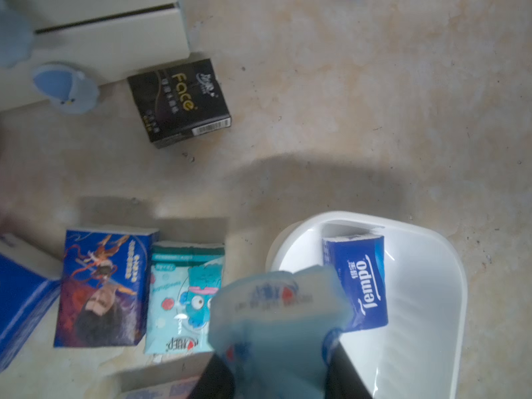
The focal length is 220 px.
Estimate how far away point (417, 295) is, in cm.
20.5
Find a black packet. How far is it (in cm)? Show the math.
Pixel: (178, 98)
Edges: (139, 114), (220, 88)
Apparent size = sqrt((220 - 139)**2 + (114 - 88)**2) = 85 px
Real size ~ 6.1 cm
Distance from the camera = focal length * real size / apparent size = 220 * 6.1 / 85 = 15.8 cm
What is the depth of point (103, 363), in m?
0.174
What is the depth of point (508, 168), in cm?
27.9
